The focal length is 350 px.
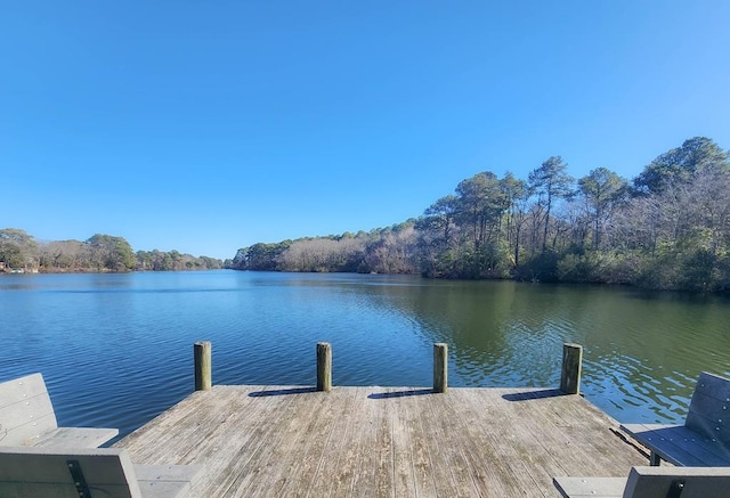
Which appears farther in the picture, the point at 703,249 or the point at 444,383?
the point at 703,249

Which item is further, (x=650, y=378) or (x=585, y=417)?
(x=650, y=378)

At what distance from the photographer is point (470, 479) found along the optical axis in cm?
283

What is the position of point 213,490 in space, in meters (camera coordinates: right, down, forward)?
(-1.17, 1.88, 2.68)

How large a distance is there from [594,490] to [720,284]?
1225 inches

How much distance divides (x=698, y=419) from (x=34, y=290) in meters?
41.2

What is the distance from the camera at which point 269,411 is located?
4.16 m

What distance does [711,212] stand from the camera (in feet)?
80.4

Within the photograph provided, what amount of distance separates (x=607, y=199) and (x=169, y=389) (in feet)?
135

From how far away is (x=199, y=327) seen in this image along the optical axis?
14188 mm

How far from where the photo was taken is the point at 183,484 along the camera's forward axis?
6.12ft

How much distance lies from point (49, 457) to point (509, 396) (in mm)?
4750

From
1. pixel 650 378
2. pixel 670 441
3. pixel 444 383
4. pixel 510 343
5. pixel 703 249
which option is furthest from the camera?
pixel 703 249

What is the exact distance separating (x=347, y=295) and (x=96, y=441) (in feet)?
75.7

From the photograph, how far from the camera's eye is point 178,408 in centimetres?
424

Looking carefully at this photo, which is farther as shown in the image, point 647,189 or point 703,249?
point 647,189

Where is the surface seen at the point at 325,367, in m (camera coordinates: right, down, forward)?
(-0.55, 1.65, 4.81)

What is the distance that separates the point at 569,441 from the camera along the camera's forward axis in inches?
137

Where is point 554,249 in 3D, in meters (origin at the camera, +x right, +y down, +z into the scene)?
(20.46, 0.00, 37.19)

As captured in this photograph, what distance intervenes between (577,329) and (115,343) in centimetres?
1641

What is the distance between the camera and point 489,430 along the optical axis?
146 inches

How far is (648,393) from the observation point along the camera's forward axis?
726 cm

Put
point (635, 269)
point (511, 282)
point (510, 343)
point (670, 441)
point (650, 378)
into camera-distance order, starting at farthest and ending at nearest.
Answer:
point (511, 282), point (635, 269), point (510, 343), point (650, 378), point (670, 441)
